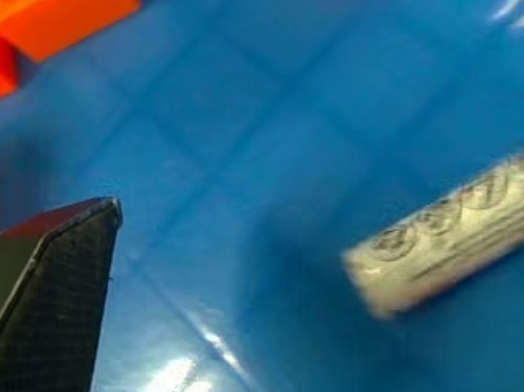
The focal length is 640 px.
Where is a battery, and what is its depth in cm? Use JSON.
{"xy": [486, 215], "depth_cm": 10.7}
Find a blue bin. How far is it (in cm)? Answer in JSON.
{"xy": [266, 83], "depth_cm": 13.7}
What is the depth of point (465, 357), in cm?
10.7
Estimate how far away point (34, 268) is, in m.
0.07
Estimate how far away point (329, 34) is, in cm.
13.5
